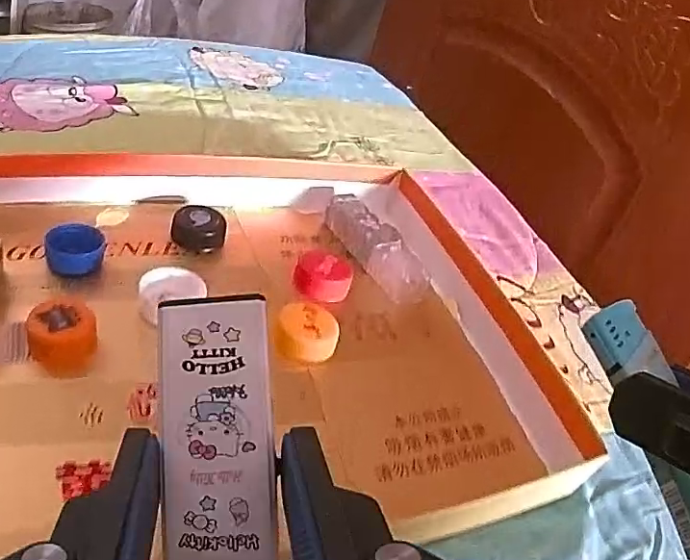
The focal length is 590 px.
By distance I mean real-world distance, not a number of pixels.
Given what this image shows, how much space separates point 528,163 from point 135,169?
617 millimetres

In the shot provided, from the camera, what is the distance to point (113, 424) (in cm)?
20.7

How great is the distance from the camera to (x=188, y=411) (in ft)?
0.40

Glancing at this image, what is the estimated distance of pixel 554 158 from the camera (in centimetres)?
74.8

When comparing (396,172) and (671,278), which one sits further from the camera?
(671,278)

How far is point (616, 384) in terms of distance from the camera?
162 mm

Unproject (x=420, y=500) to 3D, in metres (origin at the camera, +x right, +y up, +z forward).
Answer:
(0.034, -0.090, 0.232)

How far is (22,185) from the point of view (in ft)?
0.93

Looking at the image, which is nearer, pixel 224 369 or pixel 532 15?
pixel 224 369

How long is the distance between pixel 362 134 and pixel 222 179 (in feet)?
0.65

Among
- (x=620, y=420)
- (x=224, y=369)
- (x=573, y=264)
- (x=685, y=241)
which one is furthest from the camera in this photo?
(x=573, y=264)

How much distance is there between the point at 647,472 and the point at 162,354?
28.4 cm

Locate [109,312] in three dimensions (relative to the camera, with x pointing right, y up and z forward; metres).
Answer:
(-0.104, -0.014, 0.248)

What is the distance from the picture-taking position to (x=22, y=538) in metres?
0.16

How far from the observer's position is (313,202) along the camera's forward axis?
1.211 feet

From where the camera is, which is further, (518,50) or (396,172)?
(518,50)

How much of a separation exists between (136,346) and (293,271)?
105 mm

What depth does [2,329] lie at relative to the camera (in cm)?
21.9

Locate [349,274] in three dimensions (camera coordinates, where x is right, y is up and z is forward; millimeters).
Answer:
(3, 3, 308)

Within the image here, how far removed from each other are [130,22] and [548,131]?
90.7 centimetres

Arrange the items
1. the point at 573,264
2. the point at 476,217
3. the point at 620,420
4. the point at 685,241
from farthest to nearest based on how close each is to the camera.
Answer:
1. the point at 573,264
2. the point at 685,241
3. the point at 476,217
4. the point at 620,420

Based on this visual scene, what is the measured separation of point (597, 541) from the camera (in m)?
0.24

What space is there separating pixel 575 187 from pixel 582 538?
0.56 meters
